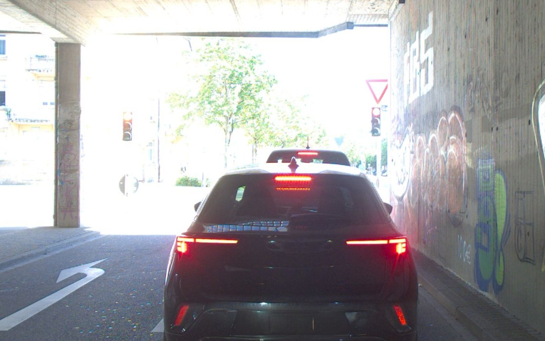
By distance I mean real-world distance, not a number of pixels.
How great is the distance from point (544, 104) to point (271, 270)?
10.3 ft

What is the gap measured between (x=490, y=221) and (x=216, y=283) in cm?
430

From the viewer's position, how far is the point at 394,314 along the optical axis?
14.3 ft

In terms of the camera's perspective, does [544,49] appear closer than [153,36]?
Yes

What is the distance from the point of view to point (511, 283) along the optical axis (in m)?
6.85

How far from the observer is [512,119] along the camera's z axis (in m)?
6.78

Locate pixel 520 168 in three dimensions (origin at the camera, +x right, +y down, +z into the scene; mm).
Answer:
(2473, -17, 6554)

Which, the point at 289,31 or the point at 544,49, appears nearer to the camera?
the point at 544,49

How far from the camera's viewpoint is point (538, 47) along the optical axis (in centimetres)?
600

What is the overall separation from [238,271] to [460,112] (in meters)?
5.60

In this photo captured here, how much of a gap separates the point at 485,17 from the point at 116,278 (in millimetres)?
5770

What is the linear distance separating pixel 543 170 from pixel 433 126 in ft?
16.0

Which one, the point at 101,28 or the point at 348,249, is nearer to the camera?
the point at 348,249

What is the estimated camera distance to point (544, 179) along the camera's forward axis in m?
5.89

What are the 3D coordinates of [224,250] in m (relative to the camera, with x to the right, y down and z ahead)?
(-0.31, 0.49, 4.40)

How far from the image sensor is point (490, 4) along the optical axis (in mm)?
7546

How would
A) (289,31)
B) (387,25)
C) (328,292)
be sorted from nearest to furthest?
(328,292)
(387,25)
(289,31)

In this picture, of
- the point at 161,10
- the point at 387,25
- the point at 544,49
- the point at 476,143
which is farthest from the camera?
the point at 387,25

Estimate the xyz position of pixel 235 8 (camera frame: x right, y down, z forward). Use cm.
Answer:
(-82, -339, 1495)

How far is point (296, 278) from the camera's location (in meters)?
4.41

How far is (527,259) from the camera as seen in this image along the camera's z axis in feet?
20.3

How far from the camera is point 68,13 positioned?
14763 millimetres

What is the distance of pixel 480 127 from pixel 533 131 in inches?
70.3
